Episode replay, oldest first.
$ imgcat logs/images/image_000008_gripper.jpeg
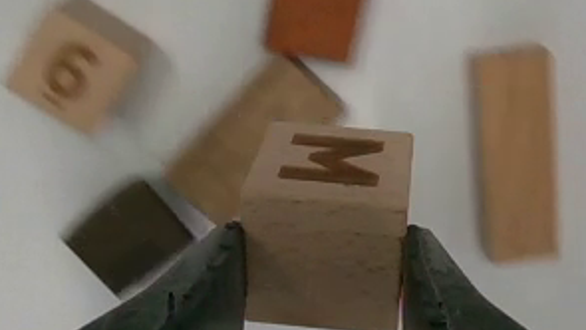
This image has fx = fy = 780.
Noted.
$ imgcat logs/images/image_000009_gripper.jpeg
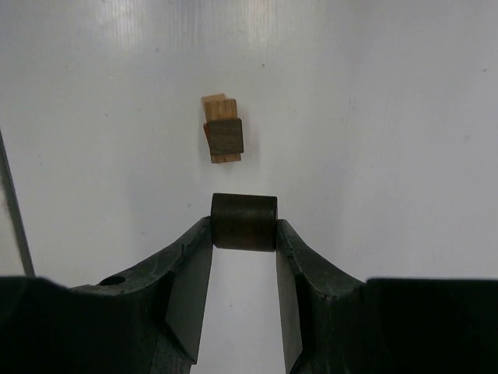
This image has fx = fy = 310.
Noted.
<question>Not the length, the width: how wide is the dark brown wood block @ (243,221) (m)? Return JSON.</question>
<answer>{"estimate_m": 0.030}</answer>
